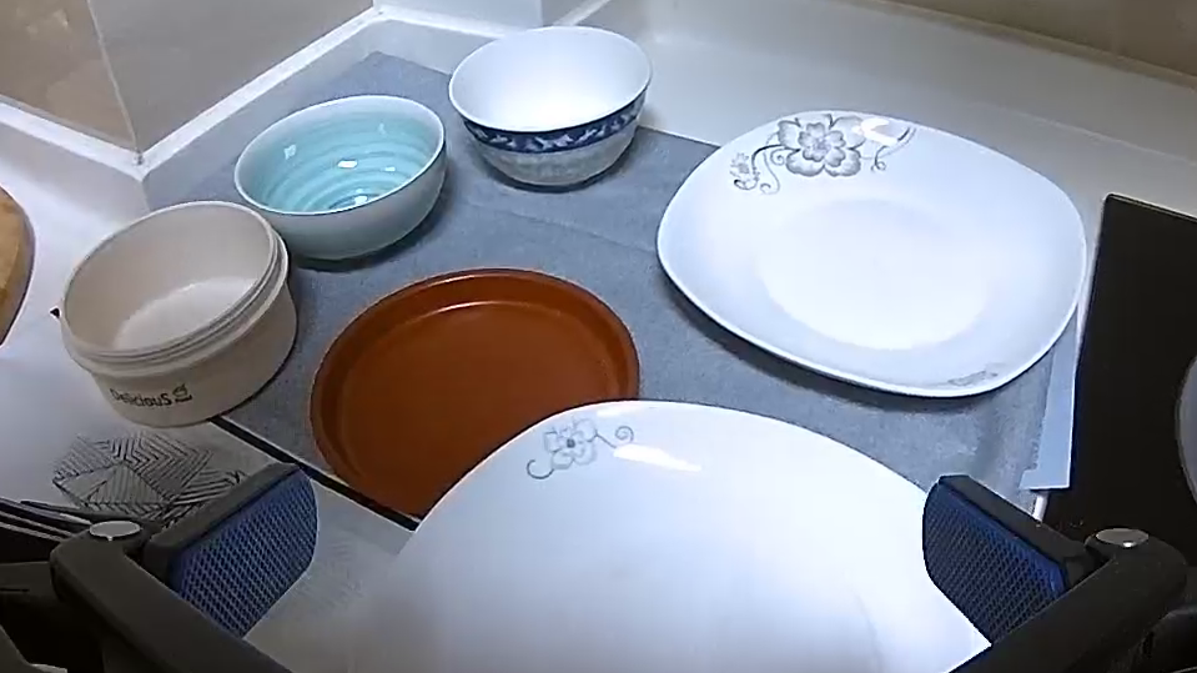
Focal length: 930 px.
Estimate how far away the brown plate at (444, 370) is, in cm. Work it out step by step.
True size ≈ 14.7 cm
Edge pixels: (322, 452), (596, 298)
Apparent size = √((596 - 322)² + (452 - 298)²) = 314 px
Distance from the camera = focal length · true size / apparent size = 930 · 14.7 / 314 = 43.5 cm
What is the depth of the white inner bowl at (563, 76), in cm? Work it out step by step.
True size ≈ 11.7 cm
Edge pixels: (449, 93), (649, 65)
Apparent size = √((649 - 449)² + (93 - 65)²) = 202 px
Distance from the camera = focal length · true size / apparent size = 930 · 11.7 / 202 = 53.9 cm
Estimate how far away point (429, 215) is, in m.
0.52
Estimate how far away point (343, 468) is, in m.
0.37
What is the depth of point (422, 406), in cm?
40.7
